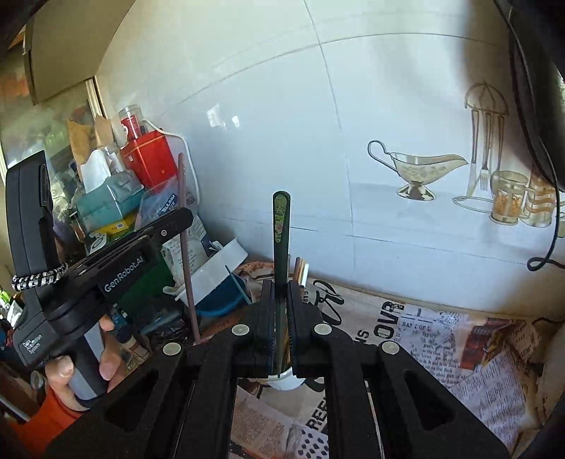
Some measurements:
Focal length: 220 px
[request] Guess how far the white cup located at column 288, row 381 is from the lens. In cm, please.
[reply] 28.2 centimetres
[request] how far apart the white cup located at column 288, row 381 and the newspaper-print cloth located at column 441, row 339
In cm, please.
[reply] 29.7 centimetres
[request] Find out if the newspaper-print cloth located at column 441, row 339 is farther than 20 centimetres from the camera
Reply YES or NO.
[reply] YES
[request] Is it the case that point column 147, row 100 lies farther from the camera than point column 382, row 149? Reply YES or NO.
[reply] YES
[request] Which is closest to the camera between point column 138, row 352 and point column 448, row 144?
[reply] Point column 448, row 144
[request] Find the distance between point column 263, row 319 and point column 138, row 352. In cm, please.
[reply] 50.8 centimetres
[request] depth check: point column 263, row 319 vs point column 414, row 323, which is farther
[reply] Point column 414, row 323
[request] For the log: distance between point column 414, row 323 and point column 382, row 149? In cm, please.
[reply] 33.3 centimetres
